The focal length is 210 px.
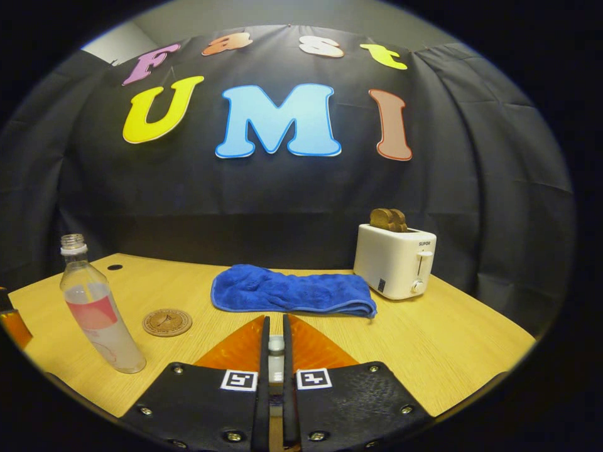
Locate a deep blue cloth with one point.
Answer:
(291, 290)

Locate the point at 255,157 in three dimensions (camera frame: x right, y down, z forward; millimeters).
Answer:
(-121, -218, 516)

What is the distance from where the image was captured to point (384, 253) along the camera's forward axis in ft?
1.330

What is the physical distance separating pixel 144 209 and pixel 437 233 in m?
0.993

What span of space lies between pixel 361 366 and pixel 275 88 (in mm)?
721

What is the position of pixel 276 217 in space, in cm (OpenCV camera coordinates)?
(-6.8, -2.7, 54.5)

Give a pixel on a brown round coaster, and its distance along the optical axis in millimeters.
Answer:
(166, 323), 240 millimeters

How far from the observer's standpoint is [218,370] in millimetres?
59

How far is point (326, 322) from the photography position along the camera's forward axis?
311 millimetres

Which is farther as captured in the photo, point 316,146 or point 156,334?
point 316,146

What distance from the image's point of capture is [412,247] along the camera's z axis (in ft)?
1.152

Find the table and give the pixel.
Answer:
[436,344]

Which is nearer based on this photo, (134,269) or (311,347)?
(311,347)

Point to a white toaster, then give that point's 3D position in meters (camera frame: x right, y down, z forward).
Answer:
(396, 260), at (0.194, 0.077, 0.369)

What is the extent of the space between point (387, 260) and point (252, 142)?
0.486 m

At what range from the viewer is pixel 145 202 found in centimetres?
49.7

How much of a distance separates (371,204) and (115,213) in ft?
2.855

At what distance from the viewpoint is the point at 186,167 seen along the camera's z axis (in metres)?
0.499

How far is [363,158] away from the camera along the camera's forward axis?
54.5 cm

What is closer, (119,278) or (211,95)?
(119,278)

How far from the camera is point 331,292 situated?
1.231 ft
